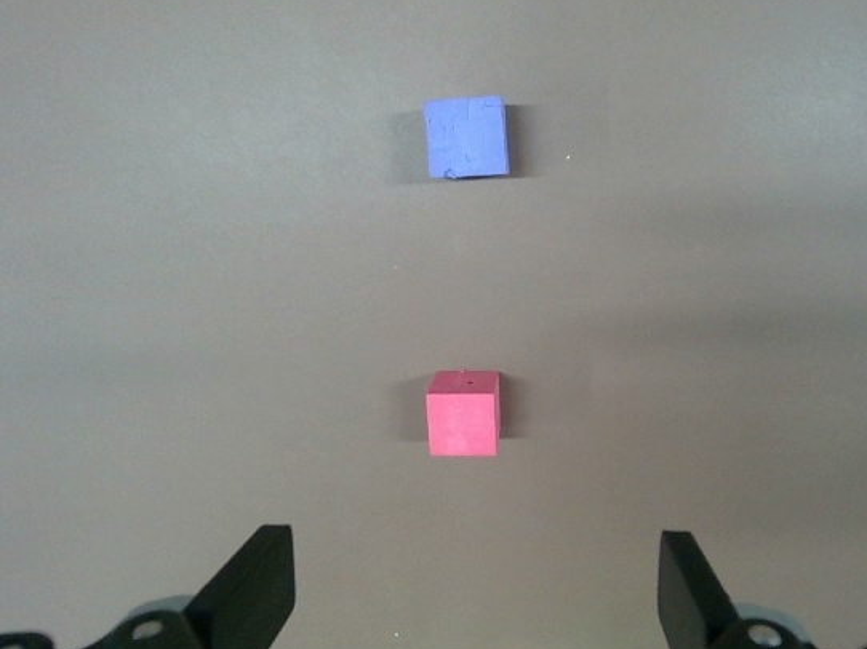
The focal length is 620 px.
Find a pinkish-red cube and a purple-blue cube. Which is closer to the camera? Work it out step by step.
Pinkish-red cube: pixel (463, 414), depth ≈ 54.4 cm
Purple-blue cube: pixel (467, 138), depth ≈ 48.3 cm
Comparison: 48.3 < 54.4
Answer: purple-blue cube
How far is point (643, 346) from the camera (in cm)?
58.2
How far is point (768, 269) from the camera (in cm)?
56.0
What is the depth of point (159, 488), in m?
0.64
